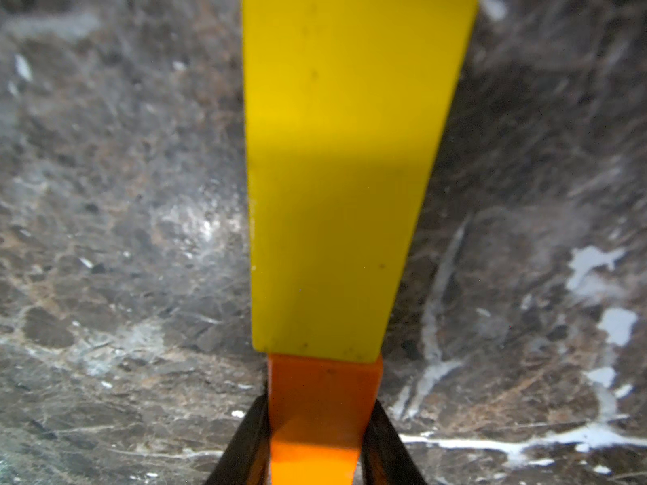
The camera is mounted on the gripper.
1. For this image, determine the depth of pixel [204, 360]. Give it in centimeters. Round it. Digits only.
9
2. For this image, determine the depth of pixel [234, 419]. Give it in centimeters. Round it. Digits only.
10
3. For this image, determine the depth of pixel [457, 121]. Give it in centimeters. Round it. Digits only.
5
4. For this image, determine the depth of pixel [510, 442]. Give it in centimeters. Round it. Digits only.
10
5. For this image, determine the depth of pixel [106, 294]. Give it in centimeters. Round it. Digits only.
8
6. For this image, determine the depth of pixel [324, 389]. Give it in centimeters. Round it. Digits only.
7
